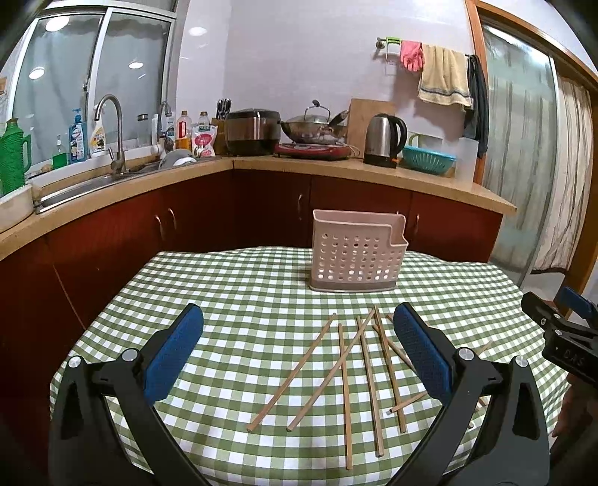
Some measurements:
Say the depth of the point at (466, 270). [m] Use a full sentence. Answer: The range from the camera to the point at (466, 270) is 0.510 metres.
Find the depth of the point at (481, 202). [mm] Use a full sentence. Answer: The point at (481, 202) lies at roughly 576 millimetres from the camera.
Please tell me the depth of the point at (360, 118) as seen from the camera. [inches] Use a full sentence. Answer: Along the camera's viewing axis, the point at (360, 118) is 43.7 inches out.
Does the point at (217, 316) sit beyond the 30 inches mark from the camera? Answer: Nope
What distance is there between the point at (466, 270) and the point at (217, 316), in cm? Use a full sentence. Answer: The vector from the point at (466, 270) to the point at (217, 316) has a length of 62.1 centimetres.
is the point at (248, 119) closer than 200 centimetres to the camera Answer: Yep
